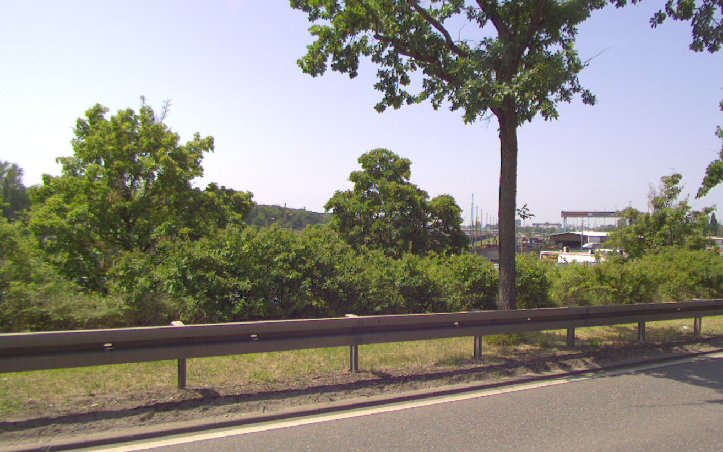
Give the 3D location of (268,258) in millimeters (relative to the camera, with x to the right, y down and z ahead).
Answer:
(-1769, 600, 10369)

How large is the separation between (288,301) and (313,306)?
1.93 ft

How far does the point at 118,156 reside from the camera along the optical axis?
10.7m

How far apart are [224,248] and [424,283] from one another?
439 cm

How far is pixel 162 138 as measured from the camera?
10843mm

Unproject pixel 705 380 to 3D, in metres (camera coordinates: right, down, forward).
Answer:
(4.28, 1.85, 6.65)

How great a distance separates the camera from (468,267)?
12792 millimetres

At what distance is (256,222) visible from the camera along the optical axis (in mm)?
10728

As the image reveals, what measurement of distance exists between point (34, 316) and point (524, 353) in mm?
7059

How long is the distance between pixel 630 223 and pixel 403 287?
660 inches

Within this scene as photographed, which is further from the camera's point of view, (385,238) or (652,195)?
(652,195)

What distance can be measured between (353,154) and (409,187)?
251 cm

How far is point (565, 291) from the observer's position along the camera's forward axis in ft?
47.1

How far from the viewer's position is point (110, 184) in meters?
11.8

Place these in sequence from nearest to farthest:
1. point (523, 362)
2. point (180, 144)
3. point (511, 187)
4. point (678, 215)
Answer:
point (523, 362), point (511, 187), point (180, 144), point (678, 215)

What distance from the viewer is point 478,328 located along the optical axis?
22.7 ft

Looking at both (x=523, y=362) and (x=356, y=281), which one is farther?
(x=356, y=281)

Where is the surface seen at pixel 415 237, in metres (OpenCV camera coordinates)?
(1.88, 0.38, 18.82)

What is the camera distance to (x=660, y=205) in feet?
78.8

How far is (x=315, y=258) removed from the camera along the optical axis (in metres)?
10.5

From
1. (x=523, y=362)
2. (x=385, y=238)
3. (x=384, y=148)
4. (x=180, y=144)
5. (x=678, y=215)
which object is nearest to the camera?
(x=523, y=362)

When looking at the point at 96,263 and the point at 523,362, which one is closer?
the point at 523,362

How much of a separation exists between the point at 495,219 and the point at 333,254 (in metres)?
3.99
